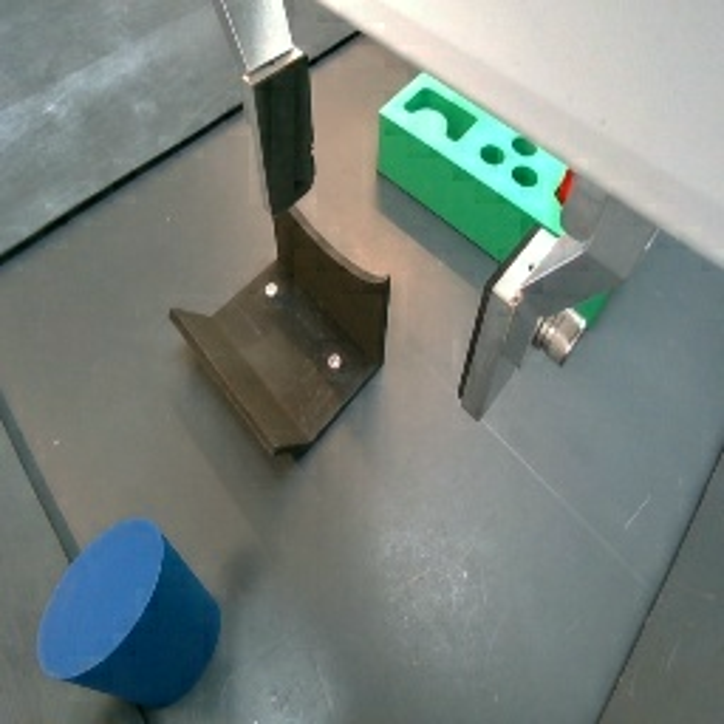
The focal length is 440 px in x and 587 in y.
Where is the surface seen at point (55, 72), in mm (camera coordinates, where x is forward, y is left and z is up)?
(404, 276, 201)

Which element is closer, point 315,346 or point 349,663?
point 349,663

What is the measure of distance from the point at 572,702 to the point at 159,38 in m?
0.545

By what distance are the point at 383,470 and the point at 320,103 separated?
34.0 cm

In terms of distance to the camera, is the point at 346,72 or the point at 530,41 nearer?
the point at 530,41

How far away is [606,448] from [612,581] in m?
0.072

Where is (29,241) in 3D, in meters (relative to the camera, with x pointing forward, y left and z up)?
(0.397, 0.295, 0.082)

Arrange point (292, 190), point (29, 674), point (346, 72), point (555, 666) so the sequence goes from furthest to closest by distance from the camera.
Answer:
point (346, 72) → point (555, 666) → point (29, 674) → point (292, 190)

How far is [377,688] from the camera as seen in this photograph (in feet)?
0.823

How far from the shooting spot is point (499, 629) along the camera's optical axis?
26.4cm

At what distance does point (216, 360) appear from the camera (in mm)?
307

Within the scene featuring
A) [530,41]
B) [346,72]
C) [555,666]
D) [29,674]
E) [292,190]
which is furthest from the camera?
[346,72]

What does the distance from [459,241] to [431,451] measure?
6.44 inches

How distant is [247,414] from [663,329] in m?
0.338

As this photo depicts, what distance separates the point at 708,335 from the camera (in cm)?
36.1

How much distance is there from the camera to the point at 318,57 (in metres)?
0.537

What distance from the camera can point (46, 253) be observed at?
39.5cm

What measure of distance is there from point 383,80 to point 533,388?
0.336 metres

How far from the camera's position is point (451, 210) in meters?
0.403

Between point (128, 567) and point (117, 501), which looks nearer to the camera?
point (128, 567)

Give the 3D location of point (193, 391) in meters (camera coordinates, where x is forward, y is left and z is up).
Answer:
(0.335, 0.122, -0.017)

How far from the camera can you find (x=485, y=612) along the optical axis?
26.9cm

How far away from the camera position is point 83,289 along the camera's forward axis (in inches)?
14.83
